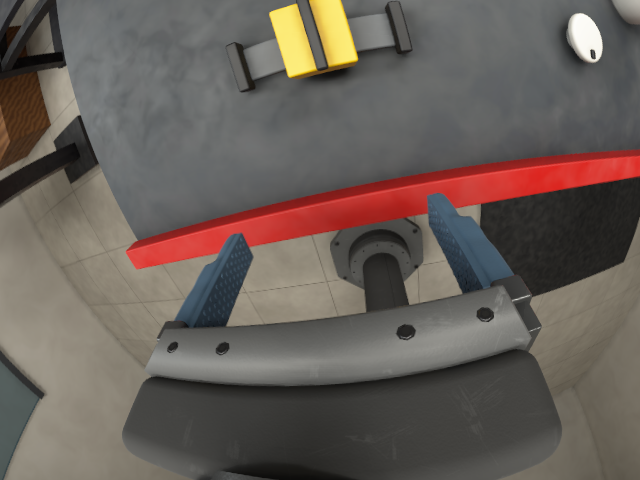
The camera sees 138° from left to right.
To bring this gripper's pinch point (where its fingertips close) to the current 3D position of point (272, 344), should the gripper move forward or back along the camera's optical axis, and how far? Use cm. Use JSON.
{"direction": "back", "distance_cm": 8.8}

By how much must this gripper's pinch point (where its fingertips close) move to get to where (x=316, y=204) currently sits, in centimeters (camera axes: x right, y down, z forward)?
(-1.1, -2.3, 7.2)

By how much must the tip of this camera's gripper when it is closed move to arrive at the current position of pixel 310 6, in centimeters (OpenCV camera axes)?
(-1.4, -13.9, -3.4)

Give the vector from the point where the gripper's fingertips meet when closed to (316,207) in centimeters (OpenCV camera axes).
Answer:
(-1.1, -2.1, 7.3)

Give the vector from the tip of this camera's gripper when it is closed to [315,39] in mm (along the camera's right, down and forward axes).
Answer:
(-11, -118, -22)

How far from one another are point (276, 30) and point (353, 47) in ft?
0.171

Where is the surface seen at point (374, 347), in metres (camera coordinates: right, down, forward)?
(0.013, 0.025, 0.058)

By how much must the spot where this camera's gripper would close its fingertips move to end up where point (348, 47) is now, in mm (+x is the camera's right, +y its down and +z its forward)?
(10, -117, -15)

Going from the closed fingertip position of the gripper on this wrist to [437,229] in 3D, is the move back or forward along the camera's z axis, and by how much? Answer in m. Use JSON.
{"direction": "back", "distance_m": 0.025}

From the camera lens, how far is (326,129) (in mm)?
213

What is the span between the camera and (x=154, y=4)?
0.474 feet

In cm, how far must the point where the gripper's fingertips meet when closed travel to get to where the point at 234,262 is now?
6.0

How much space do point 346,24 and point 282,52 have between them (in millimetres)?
46

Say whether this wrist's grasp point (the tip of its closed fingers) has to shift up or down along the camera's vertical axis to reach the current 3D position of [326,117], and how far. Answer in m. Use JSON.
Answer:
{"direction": "up", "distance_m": 0.096}

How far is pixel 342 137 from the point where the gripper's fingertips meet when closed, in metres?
0.103

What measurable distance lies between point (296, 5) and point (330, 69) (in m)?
0.054

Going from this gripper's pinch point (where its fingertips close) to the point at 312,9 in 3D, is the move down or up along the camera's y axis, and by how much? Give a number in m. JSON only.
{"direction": "up", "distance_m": 0.141}

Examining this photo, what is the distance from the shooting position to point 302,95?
19.8cm

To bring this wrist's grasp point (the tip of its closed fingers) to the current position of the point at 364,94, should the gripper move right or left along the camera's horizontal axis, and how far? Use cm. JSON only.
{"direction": "right", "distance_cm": 2.9}

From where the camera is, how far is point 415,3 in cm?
14.5
